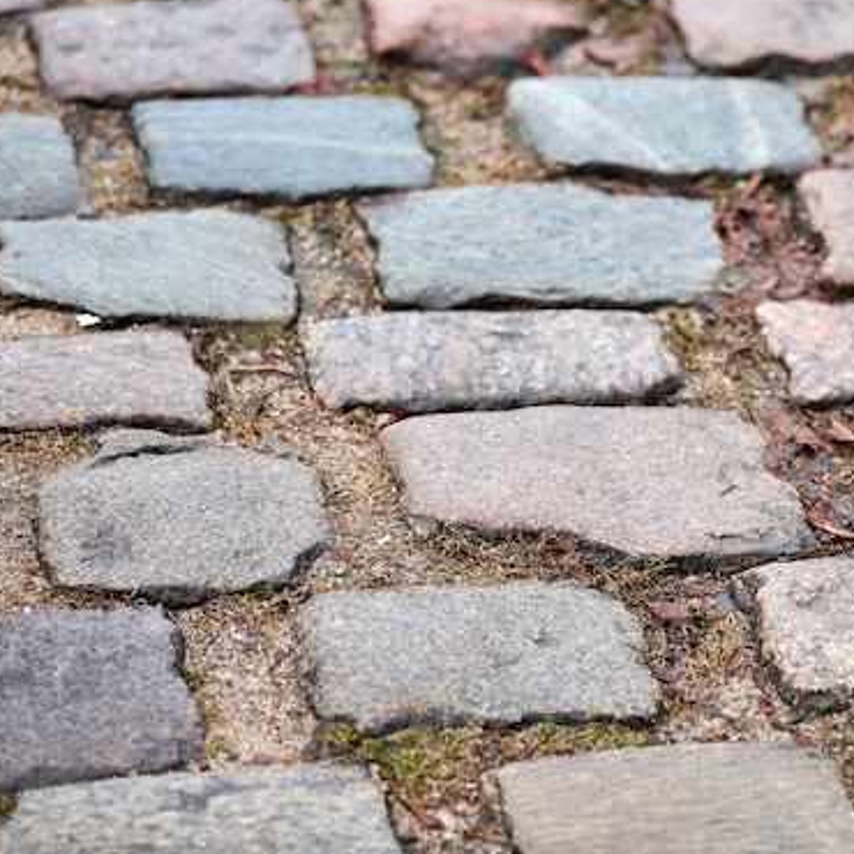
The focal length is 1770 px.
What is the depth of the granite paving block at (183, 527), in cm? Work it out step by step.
Edges: (38, 498), (328, 544)
Real span ≈ 34.9 cm
Span in the image = √((328 − 38)² + (544 − 498)²) = 294 px
Distance from the camera = focal length × real span / span in the image = 1770 × 34.9 / 294 = 210.1 cm
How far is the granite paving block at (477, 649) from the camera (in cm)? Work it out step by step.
Edges: (308, 664), (643, 646)
Real span ≈ 37.5 cm
Span in the image = √((643 − 308)² + (664 − 646)²) = 335 px
Distance from the camera = focal length × real span / span in the image = 1770 × 37.5 / 335 = 198.1 cm
